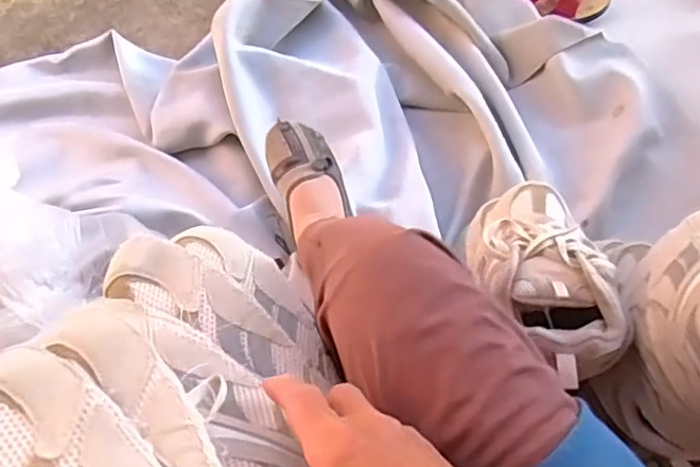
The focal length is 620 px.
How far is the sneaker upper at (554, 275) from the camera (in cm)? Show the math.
Opposite edges: (488, 201), (613, 364)
Actual span ~ 20.4 cm
Apparent span = sqrt((613 - 488)**2 + (364 - 201)**2) = 205 px
Depth = focal length * actual span / apparent span = 620 * 20.4 / 205 = 61.7 cm
